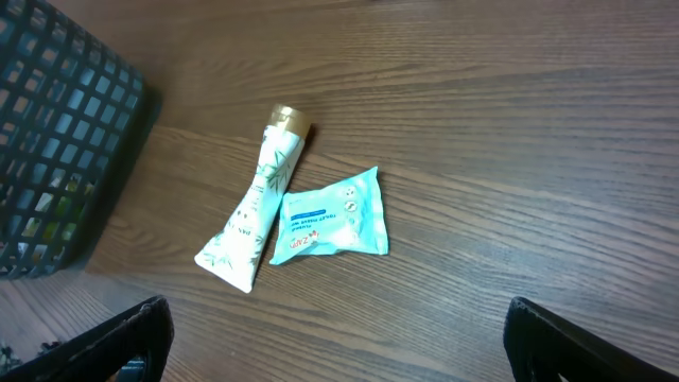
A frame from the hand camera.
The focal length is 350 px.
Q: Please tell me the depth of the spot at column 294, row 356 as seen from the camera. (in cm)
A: I'd say 34.7 cm.
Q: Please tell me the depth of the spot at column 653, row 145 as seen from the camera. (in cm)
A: I'd say 26.4 cm.
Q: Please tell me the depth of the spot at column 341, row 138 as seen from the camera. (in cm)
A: I'd say 39.7 cm.
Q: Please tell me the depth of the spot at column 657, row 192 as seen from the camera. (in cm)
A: I'd say 25.5 cm.
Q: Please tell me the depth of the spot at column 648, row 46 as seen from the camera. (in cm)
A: I'd say 28.5 cm.
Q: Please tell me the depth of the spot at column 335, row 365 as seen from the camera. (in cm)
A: I'd say 32.5 cm.
